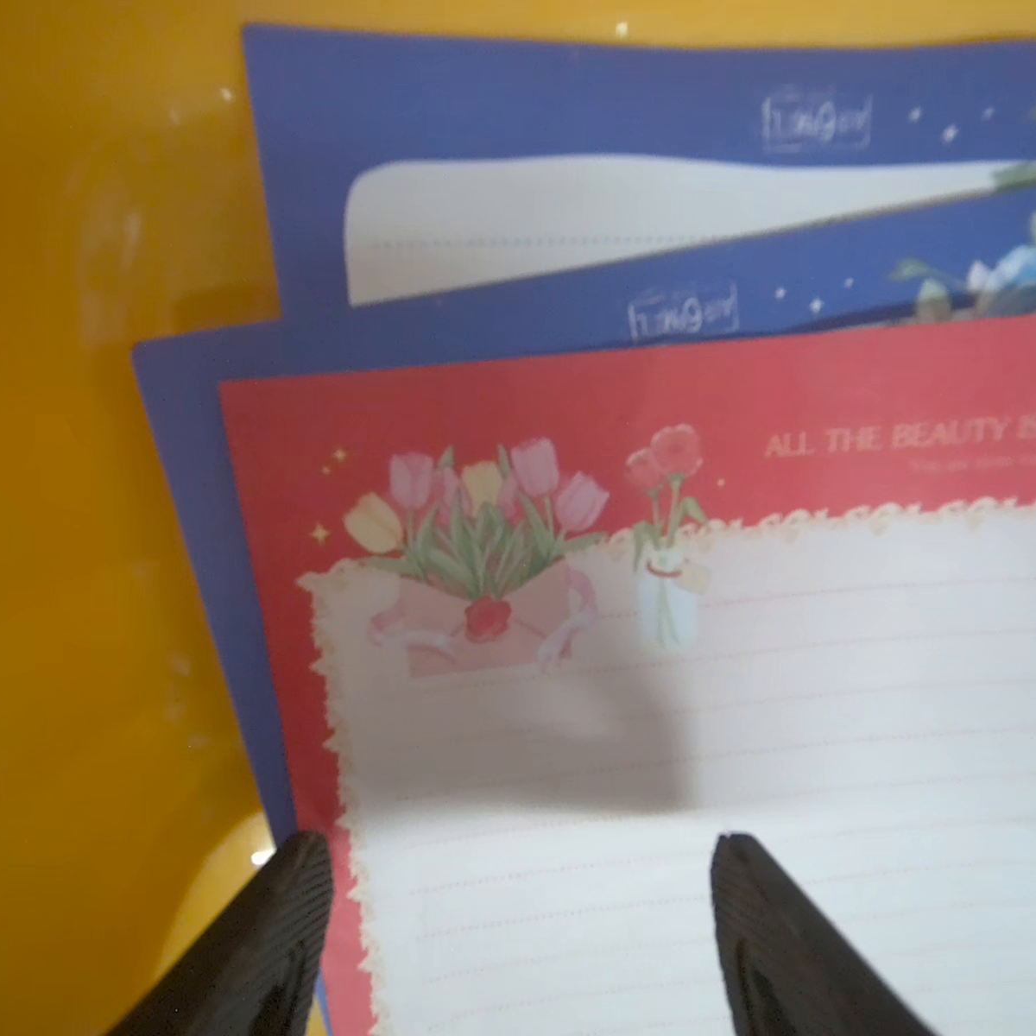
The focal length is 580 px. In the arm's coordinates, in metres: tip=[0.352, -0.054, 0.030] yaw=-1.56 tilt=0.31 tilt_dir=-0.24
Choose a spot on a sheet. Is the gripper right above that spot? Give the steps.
Sheet: at (887, 598)
Going straight down, the gripper lands at: (510, 822)
Error right in the image ≈ 0.063 m
Error up in the image ≈ 0.038 m
Image right, in the arm's axes = (cos(yaw), sin(yaw)) = (cos(-1.56), sin(-1.56)) = (0.011, -1.000)
Image up, in the arm's axes = (-sin(yaw), cos(yaw)) = (1.000, 0.011)
Move = error right * image right + error up * image up = 0.063 * (0.011, -1.000) + 0.038 * (1.000, 0.011) = (0.039, -0.063) m
New position = tip + move = (0.352, -0.054) + (0.039, -0.063) = (0.391, -0.117) m
Distance to move = sqrt(0.039^2 + (-0.063)^2) = 0.074 m
Lined up (within 0.02 m)? 0.074 >= 0.02, so no
